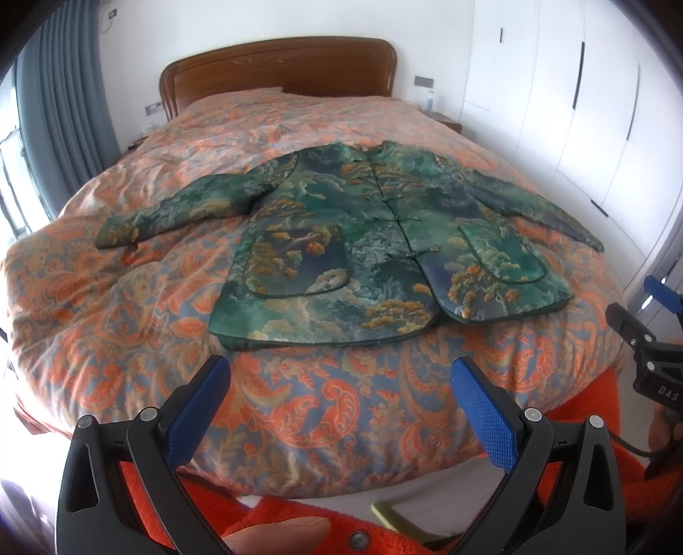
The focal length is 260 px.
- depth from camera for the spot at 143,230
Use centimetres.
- Somewhere near 42.9 cm.
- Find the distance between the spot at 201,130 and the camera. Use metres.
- Roughly 1.050 m.
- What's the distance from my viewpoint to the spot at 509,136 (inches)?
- Roughly 58.8 in from the viewpoint.
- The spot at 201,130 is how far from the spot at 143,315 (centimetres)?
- Approximately 117.4 cm.
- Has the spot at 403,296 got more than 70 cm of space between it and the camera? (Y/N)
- N
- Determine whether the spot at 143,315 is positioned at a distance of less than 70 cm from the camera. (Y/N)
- Y
